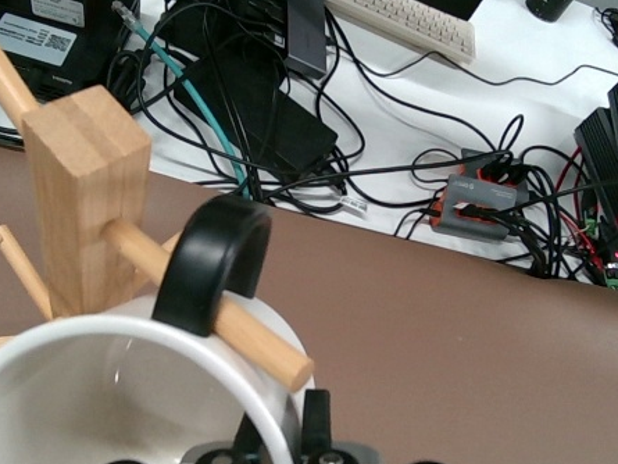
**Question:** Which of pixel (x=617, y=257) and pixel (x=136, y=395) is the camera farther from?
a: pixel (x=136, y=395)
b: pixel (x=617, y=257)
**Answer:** b

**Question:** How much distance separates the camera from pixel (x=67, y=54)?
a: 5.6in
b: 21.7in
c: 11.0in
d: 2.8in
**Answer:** b

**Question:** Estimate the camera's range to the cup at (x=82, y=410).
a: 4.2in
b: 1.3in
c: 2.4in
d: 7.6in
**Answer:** d

